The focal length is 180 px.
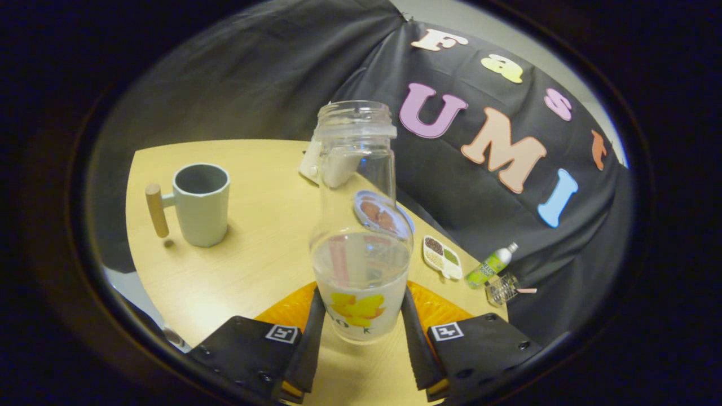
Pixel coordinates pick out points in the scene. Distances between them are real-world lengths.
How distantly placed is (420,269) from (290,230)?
313 mm

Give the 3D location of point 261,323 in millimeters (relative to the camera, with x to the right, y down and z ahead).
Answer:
(-54, 68, 66)

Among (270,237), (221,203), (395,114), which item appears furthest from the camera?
(395,114)

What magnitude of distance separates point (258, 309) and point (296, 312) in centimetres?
14.5

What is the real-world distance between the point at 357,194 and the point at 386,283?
2.23 inches

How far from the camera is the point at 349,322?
0.104 meters

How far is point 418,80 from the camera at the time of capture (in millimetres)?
696

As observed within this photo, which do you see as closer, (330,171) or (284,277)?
(330,171)

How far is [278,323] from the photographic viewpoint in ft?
0.249

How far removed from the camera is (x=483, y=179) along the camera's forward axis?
0.691 m

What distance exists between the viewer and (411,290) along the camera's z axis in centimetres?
12.4

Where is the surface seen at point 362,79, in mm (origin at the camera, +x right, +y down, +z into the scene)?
(-19, -890, 832)

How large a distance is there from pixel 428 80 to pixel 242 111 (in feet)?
2.946

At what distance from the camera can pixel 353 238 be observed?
0.297 ft

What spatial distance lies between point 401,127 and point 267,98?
678mm

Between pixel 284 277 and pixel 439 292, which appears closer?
pixel 284 277

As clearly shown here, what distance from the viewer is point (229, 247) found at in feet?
0.741

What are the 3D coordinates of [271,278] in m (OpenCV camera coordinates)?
(-0.138, 0.114, 0.227)

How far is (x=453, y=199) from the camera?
79.4 cm

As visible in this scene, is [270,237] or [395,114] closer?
[270,237]

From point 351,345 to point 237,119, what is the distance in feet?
3.049

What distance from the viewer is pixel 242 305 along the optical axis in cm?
16.5

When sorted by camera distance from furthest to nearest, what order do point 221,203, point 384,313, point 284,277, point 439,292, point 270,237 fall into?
1. point 439,292
2. point 270,237
3. point 284,277
4. point 221,203
5. point 384,313
